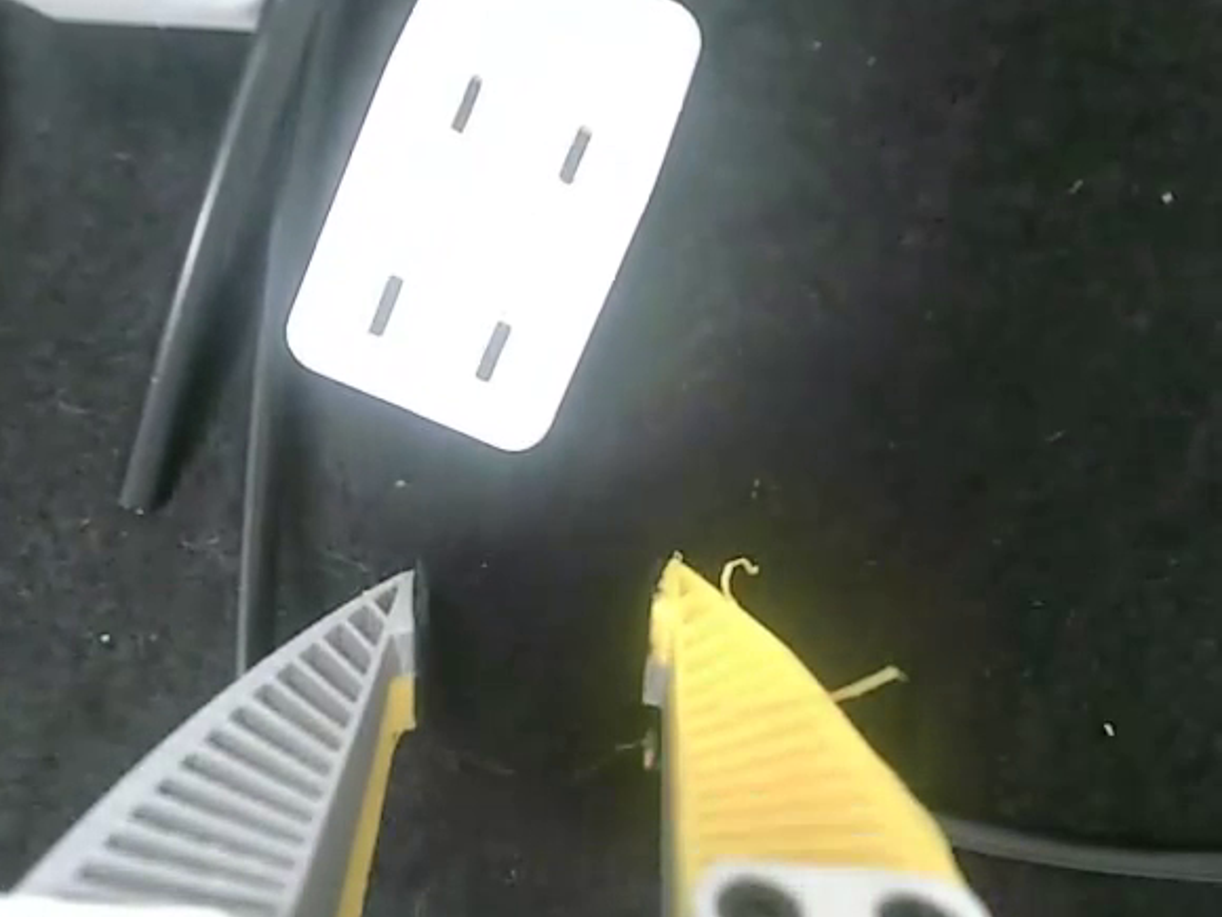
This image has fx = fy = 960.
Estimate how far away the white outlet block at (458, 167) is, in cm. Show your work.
Real size ≈ 2.9 cm
Endpoints: (362, 128), (631, 239)
Apparent size = sqrt((631 - 362)^2 + (239 - 128)^2) = 291 px
Distance = focal length * real size / apparent size = 960 * 2.9 / 291 = 9.6 cm
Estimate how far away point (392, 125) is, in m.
0.095
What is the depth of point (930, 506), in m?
0.128
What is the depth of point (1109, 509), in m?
0.129
